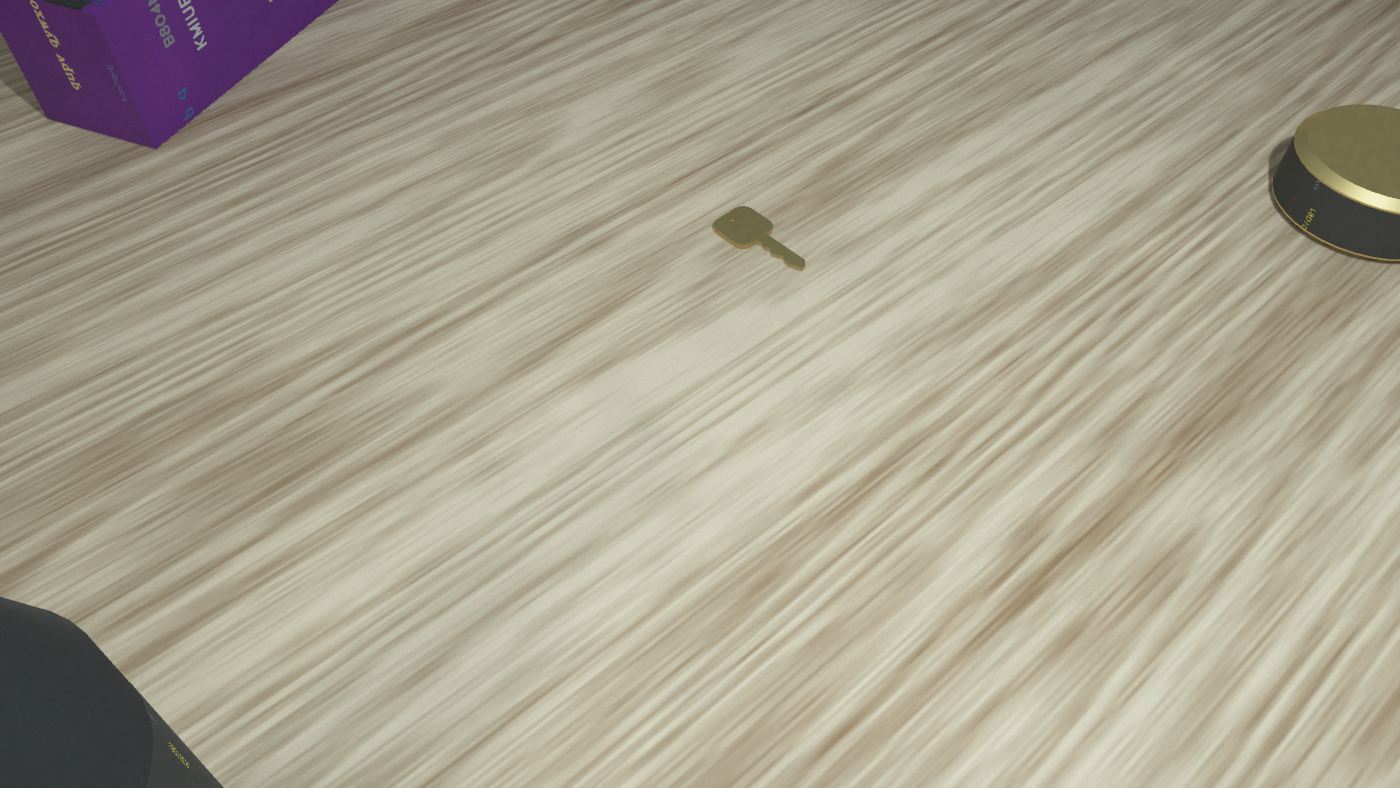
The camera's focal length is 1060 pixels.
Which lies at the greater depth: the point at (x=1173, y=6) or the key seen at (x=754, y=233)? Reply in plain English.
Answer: Ranking the point at (x=1173, y=6) and the key seen at (x=754, y=233) by depth, the farther comes out as the point at (x=1173, y=6).
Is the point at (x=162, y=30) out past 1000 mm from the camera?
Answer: Nope
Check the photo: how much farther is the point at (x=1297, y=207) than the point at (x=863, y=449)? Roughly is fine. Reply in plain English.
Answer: The additional distance from the camera to the point at (x=1297, y=207), beyond the point at (x=863, y=449), is 83 mm.
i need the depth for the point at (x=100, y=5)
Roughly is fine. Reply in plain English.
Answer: Looking through the camera, the point at (x=100, y=5) is about 498 mm away.
